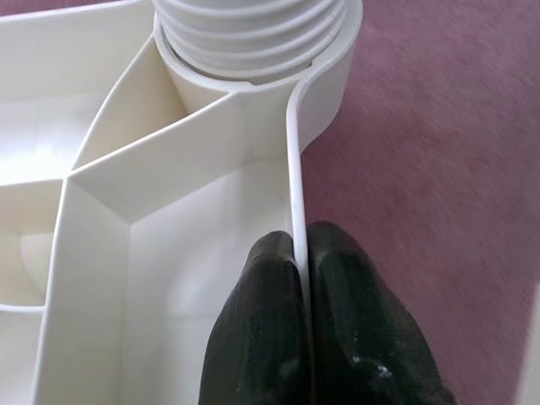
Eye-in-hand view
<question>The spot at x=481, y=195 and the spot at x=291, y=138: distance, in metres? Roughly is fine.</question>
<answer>Somewhere around 0.08 m.</answer>
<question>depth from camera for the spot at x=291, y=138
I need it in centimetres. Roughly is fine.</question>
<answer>Estimated at 10 cm.</answer>
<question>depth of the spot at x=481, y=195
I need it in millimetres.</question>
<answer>Estimated at 144 mm.</answer>
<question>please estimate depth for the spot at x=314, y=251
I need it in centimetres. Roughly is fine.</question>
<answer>I'd estimate 8 cm.</answer>
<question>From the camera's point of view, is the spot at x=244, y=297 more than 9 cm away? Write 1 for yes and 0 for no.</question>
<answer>0</answer>
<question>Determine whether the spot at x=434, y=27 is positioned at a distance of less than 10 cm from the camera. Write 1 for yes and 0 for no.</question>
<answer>0</answer>
